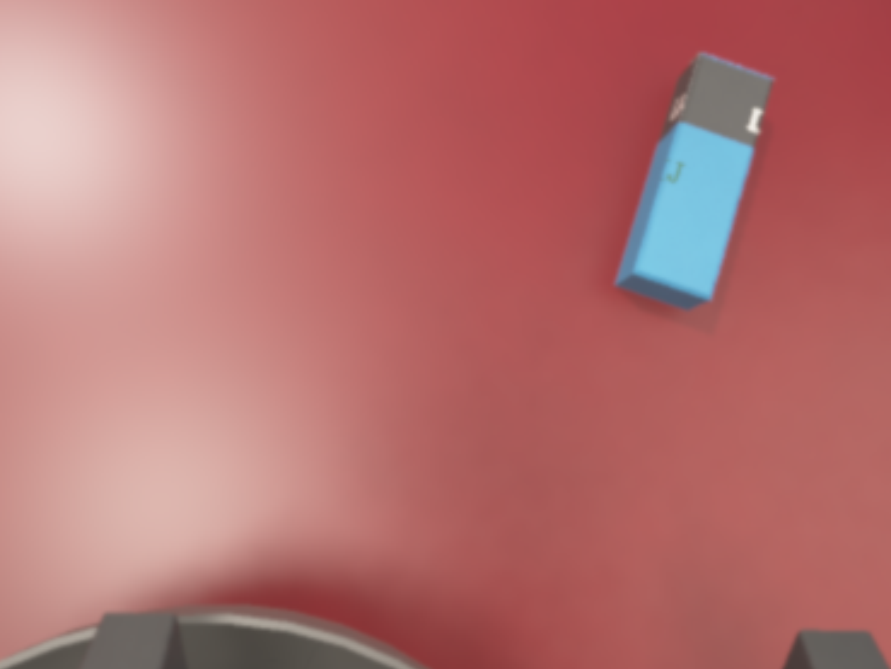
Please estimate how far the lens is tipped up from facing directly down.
Around 11°
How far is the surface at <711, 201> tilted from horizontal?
Around 0°
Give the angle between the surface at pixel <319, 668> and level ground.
Around 54°
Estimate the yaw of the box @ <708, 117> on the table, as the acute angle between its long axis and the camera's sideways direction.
Around 72°
